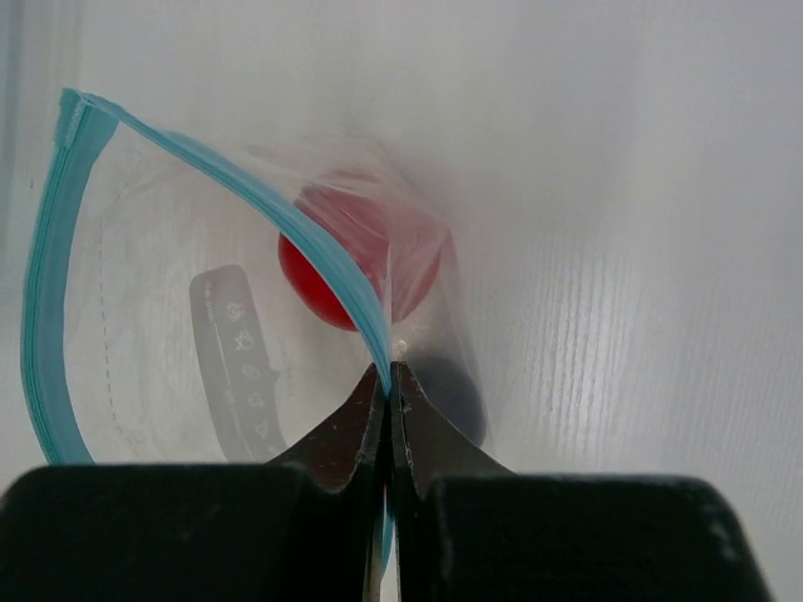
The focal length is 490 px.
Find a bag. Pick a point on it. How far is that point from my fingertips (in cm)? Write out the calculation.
Where the fingertips would meet: pixel (389, 372), depth ≈ 14.9 cm
Bag: pixel (216, 294), depth ≈ 29.4 cm
Forward = object depth - fingertip depth = 29.4 - 14.9 = 14.5 cm
Right of the fingertips ≈ -10.7 cm
Down from the fingertips ≈ -2.7 cm
Straight-line distance = sqrt(forward^2 + right^2 + down^2) = sqrt(14.5^2 + (-10.7)^2 + (-2.7)^2) = 18.2 cm
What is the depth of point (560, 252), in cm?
27.0
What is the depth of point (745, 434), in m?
0.268
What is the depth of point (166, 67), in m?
0.287
